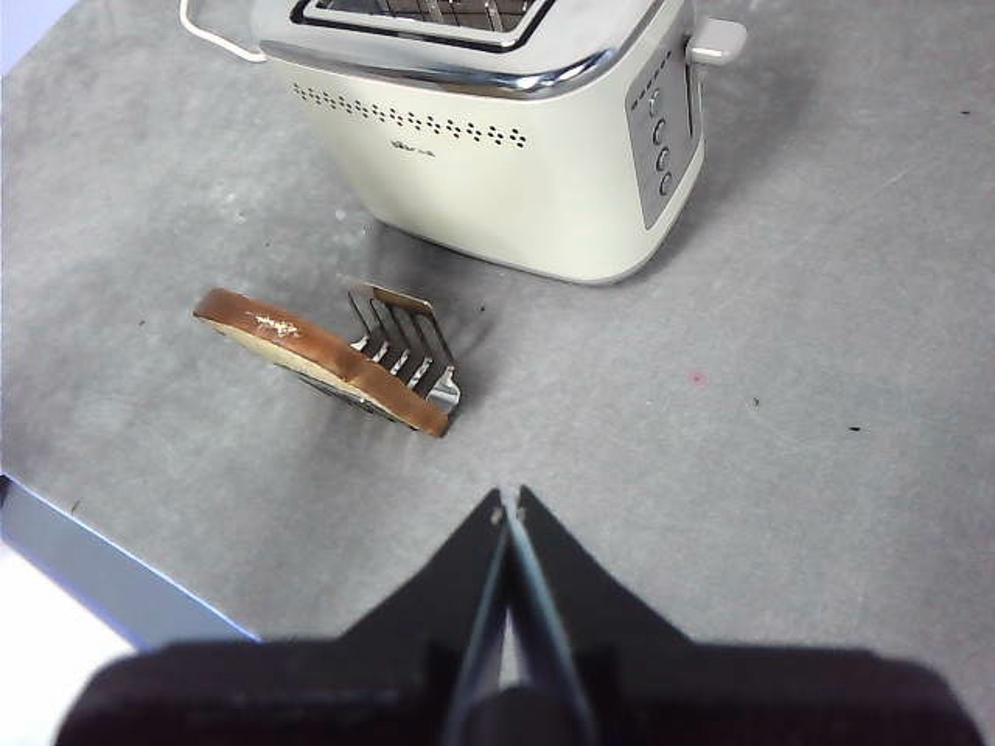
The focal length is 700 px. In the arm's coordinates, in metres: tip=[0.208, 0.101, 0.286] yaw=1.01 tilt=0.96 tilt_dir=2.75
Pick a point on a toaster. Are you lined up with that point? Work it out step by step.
Toaster: at (520, 132)
Going straight down, the gripper lands at: (631, 725)
Error right in the picture ≈ -0.024 m
Error up in the picture ≈ 0.256 m
Picture right, in the arm's axes = (cos(yaw), sin(yaw)) = (cos(1.01), sin(1.01)) = (0.532, 0.847)
Picture up, in the arm's axes = (-sin(yaw), cos(yaw)) = (-0.847, 0.532)
Move = error right * picture right + error up * picture up = -0.024 * (0.532, 0.847) + 0.256 * (-0.847, 0.532) = (-0.230, 0.116) m
New position = tip + move = (0.208, 0.101) + (-0.230, 0.116) = (-0.022, 0.217) m
Distance to move = sqrt((-0.230)^2 + 0.116^2) = 0.258 m
Lined up (within 0.02 m)? 0.258 >= 0.02, so no
